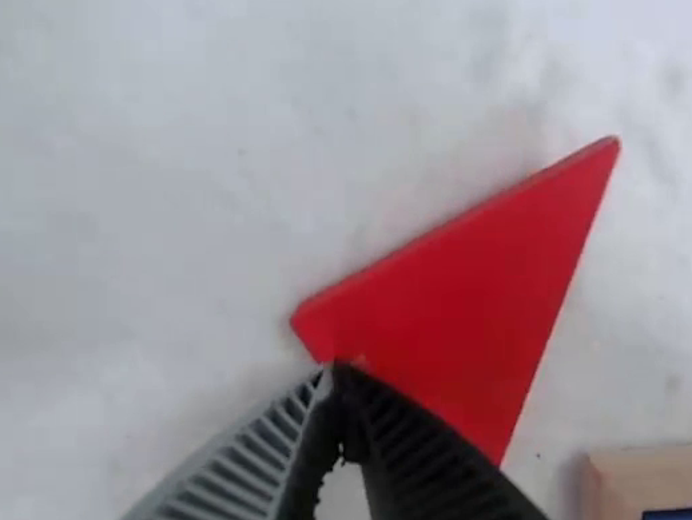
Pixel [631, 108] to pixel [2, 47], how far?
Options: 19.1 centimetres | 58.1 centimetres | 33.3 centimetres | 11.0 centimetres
11.0 centimetres
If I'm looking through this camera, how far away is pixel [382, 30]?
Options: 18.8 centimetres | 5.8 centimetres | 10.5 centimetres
10.5 centimetres
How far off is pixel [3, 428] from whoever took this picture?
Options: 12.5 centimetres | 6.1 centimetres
12.5 centimetres
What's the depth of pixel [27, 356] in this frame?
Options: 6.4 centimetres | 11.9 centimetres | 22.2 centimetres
11.9 centimetres
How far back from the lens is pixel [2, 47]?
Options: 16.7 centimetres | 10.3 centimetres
10.3 centimetres
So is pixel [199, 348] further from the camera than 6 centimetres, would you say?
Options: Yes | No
Yes
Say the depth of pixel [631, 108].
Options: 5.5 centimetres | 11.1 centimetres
11.1 centimetres
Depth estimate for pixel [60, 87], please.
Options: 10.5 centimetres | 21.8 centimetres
10.5 centimetres
